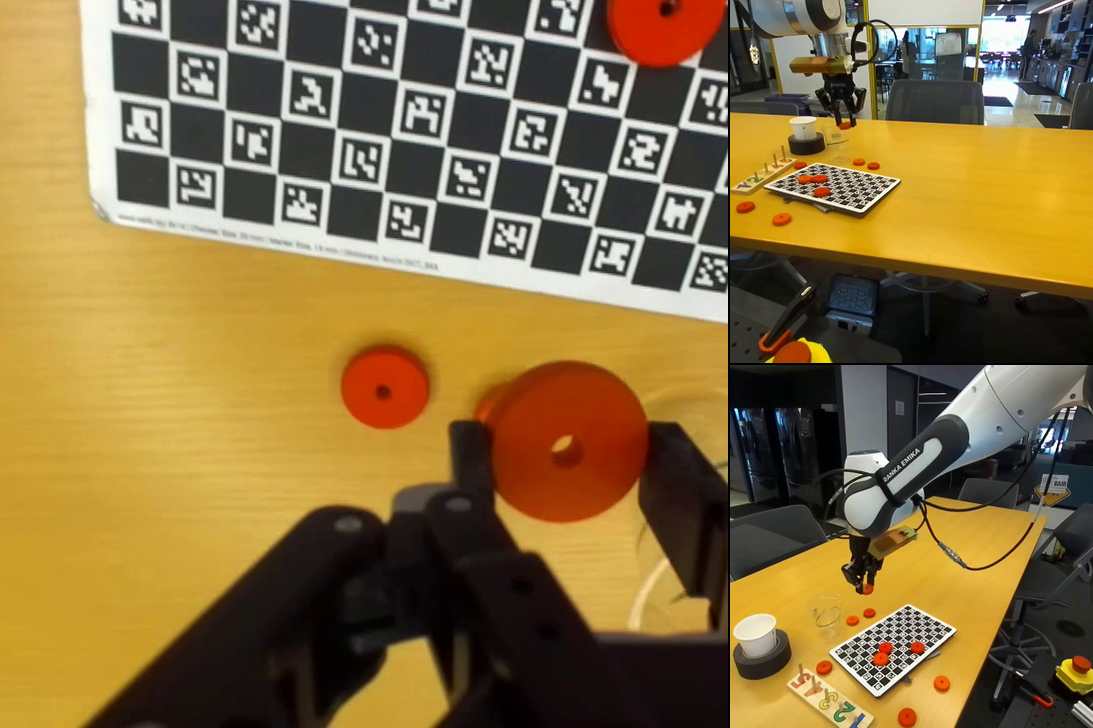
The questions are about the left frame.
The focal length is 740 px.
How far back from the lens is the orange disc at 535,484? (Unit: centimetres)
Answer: 16.4
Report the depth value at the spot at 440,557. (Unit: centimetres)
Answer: 11.2
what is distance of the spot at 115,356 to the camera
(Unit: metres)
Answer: 0.326
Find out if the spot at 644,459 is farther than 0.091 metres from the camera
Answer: yes
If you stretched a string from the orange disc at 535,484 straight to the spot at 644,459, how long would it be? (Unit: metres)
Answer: 0.025
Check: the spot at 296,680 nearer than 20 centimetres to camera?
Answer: yes
